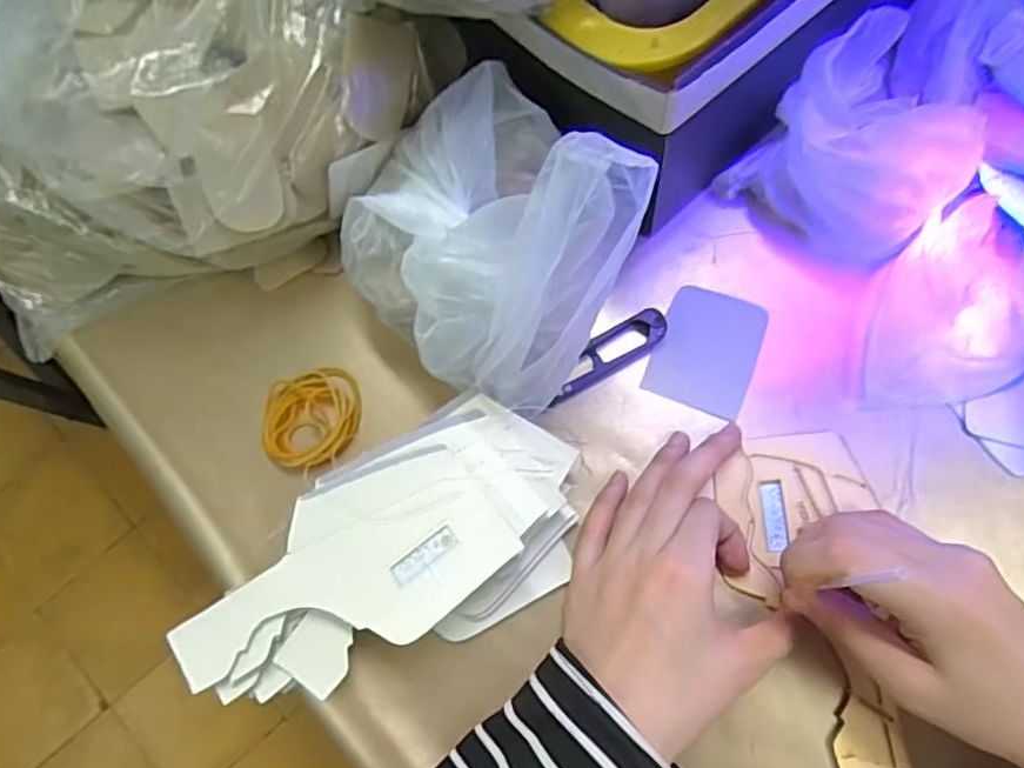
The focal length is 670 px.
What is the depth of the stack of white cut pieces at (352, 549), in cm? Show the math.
Edge pixels: (184, 680), (577, 453)
Actual size ≈ 22.3 cm
Size in pixels = sqrt((577 - 184)^2 + (680 - 453)^2) = 454 px
Distance from the camera = focal length * actual size / size in pixels = 670 * 22.3 / 454 = 32.9 cm
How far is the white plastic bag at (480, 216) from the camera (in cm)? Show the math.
Edge pixels: (595, 133), (442, 381)
Actual size ≈ 13.1 cm
Size in pixels = sqrt((595 - 442)^2 + (381 - 133)^2) = 291 px
Distance from the camera = focal length * actual size / size in pixels = 670 * 13.1 / 291 = 30.2 cm
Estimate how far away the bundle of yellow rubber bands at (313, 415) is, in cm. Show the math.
Edge pixels: (312, 370), (311, 469)
Actual size ≈ 5.3 cm
Size in pixels = sqrt((312 - 311)^2 + (469 - 370)^2) = 99 px
Distance from the camera = focal length * actual size / size in pixels = 670 * 5.3 / 99 = 35.9 cm
